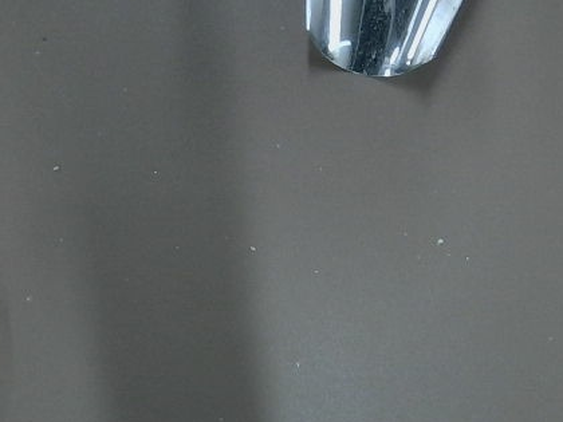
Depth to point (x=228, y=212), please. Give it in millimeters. 346 mm
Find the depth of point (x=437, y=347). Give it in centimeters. 34 cm
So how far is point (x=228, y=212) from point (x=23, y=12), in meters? 0.16 m
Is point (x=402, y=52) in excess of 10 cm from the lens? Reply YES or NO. YES
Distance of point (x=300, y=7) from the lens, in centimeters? 33 cm
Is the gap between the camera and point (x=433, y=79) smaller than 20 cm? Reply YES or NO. NO
